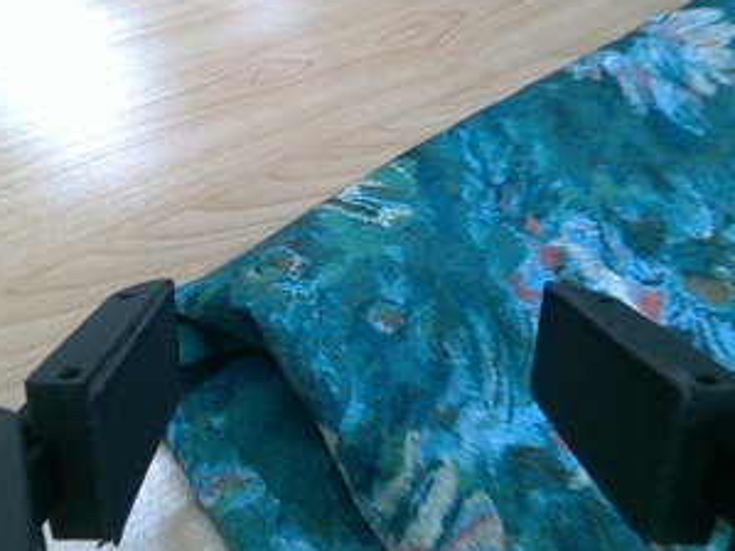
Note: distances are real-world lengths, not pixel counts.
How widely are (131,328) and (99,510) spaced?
0.084 feet

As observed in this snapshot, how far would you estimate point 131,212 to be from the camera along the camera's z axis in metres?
0.17

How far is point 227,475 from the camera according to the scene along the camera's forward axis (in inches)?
4.85

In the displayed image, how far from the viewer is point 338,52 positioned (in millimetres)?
246

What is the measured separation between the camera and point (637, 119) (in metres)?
0.22

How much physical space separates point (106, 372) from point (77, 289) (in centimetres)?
9.9

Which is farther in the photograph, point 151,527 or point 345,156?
point 345,156

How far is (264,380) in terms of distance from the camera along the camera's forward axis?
0.14 m

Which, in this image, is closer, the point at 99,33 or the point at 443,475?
the point at 443,475

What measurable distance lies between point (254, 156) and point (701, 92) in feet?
0.65

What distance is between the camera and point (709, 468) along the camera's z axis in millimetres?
70

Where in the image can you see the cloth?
(369, 357)

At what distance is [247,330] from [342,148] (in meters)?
0.10

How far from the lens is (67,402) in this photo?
61 mm

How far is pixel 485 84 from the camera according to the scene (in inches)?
9.90

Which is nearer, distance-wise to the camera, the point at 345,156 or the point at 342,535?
the point at 342,535

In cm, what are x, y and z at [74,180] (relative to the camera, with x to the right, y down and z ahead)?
(-10.0, -3.3, 17.3)

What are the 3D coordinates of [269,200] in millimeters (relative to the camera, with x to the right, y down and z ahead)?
(-35, -26, 185)
